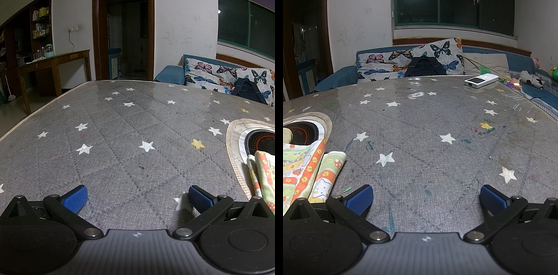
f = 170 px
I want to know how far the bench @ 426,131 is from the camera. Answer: ~24.0 centimetres.
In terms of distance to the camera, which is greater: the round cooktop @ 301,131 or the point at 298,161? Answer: The round cooktop @ 301,131.
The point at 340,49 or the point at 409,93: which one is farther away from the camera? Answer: The point at 340,49.
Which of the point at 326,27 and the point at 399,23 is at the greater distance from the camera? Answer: The point at 399,23.
